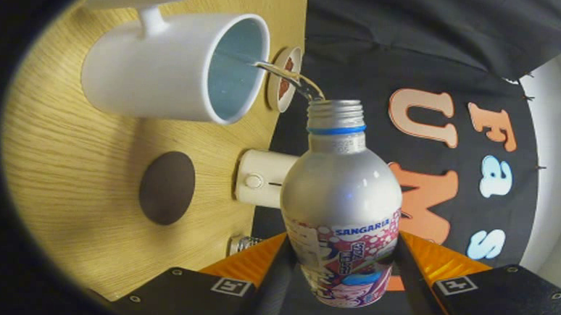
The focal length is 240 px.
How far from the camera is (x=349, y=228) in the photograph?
98 millimetres

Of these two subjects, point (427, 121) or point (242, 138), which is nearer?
point (242, 138)

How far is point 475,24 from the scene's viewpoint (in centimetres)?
56.7

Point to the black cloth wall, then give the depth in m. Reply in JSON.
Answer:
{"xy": [433, 5], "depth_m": 0.575}

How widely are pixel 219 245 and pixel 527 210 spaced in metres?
1.238

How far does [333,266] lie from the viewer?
11.0 centimetres

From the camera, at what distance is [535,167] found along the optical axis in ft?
2.076

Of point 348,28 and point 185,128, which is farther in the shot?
point 348,28

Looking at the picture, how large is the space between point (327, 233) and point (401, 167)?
0.779m

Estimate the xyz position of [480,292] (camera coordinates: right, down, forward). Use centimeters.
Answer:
(6.7, 6.0, 4.8)

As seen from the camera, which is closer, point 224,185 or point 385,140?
point 224,185

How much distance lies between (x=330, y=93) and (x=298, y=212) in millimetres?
835

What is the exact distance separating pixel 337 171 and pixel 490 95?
3.883ft

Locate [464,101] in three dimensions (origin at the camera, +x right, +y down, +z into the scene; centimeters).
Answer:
(76.8, -27.9, 76.3)

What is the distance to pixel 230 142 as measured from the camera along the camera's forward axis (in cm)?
41.4

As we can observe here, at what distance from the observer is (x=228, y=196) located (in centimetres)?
46.3

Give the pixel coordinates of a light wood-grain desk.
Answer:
[77,171]

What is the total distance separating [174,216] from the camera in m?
0.272

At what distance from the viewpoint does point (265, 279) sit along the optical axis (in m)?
0.096
